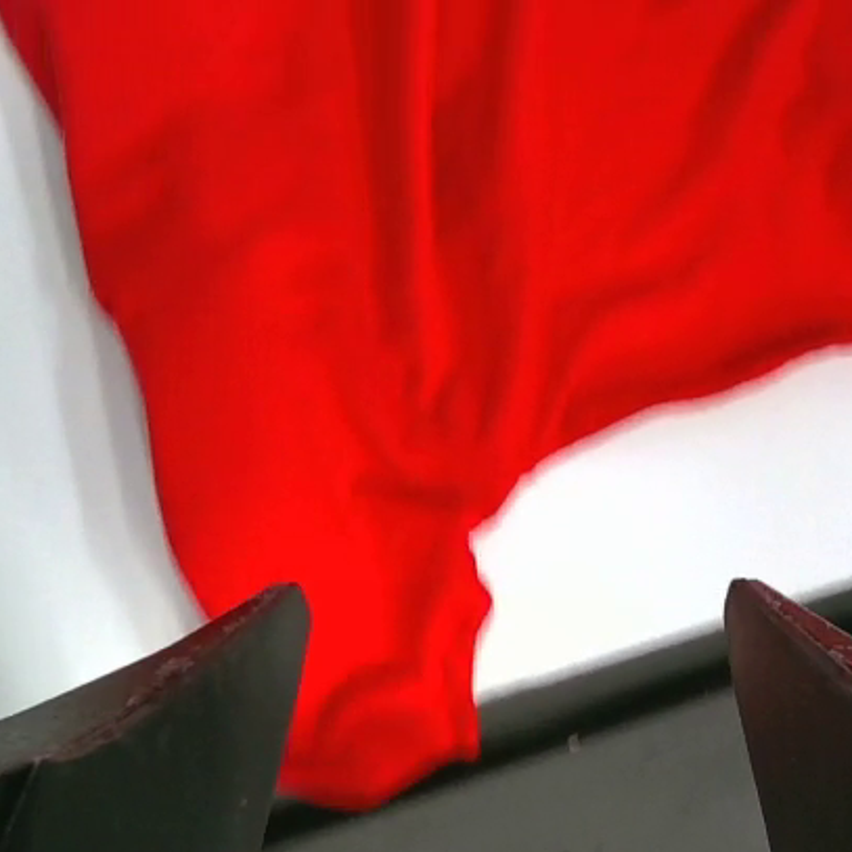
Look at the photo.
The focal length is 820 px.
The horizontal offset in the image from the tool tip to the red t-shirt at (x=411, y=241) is 3.8 cm left.
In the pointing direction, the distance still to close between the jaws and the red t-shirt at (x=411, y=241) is 18.1 cm.
